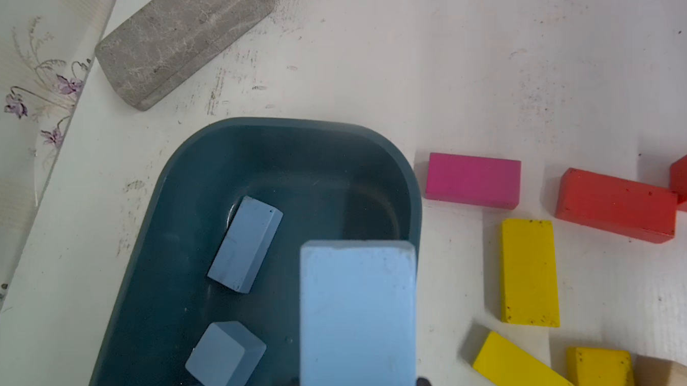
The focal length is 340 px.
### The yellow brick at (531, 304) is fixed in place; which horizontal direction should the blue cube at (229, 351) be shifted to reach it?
Right.

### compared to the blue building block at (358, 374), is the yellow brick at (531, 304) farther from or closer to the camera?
Farther.

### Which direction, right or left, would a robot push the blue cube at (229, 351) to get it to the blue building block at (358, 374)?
Right.

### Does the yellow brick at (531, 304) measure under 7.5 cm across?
Yes.

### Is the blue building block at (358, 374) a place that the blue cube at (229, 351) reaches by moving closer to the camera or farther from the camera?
Closer.

